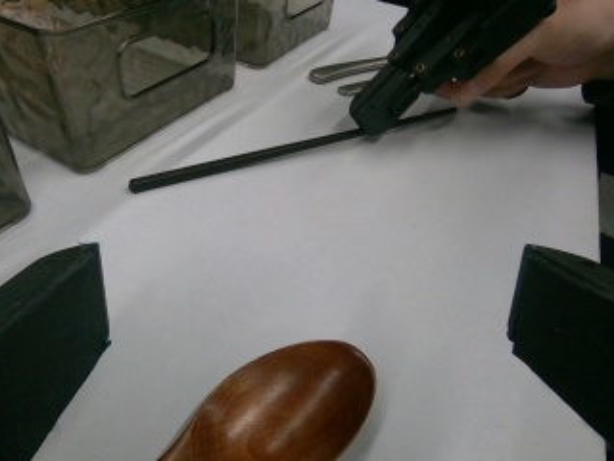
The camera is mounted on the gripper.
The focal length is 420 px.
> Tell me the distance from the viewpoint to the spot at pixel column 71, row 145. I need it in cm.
21.1 cm
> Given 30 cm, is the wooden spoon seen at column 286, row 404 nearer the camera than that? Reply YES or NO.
YES
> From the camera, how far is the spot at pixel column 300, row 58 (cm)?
37.8 cm
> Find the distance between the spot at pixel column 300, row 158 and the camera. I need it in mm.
267 mm
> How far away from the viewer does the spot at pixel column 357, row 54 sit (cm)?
40.3 cm
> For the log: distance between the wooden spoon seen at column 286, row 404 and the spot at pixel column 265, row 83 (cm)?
26.6 cm
